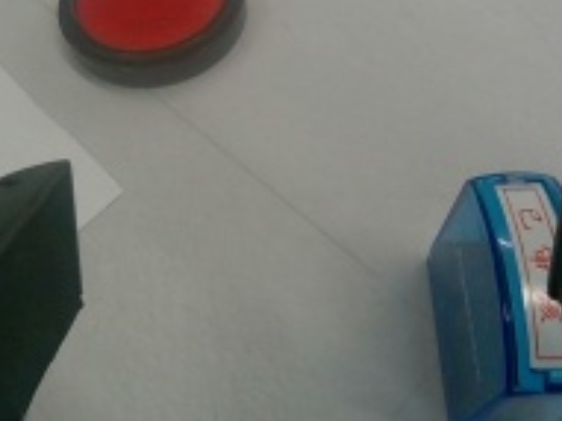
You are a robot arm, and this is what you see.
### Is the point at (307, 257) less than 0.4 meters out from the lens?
Yep

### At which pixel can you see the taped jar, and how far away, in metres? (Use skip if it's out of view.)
skip

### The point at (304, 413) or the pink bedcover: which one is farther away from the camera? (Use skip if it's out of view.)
skip

